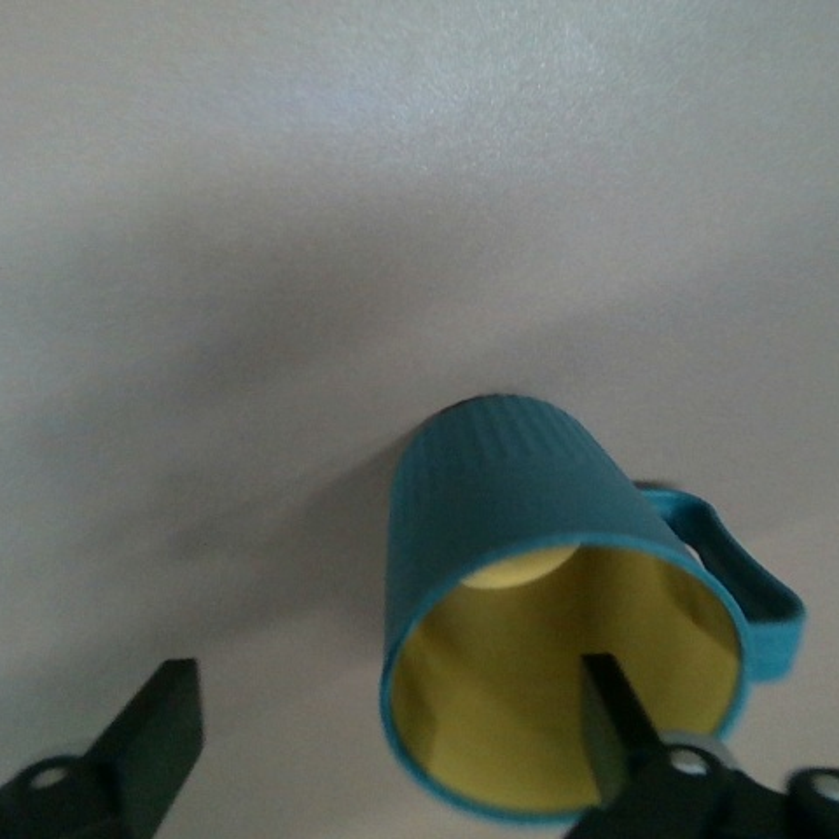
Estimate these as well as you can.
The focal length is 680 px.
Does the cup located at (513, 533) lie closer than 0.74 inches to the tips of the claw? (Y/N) N
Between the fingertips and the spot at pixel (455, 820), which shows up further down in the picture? the spot at pixel (455, 820)
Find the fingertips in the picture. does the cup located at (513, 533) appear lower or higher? higher
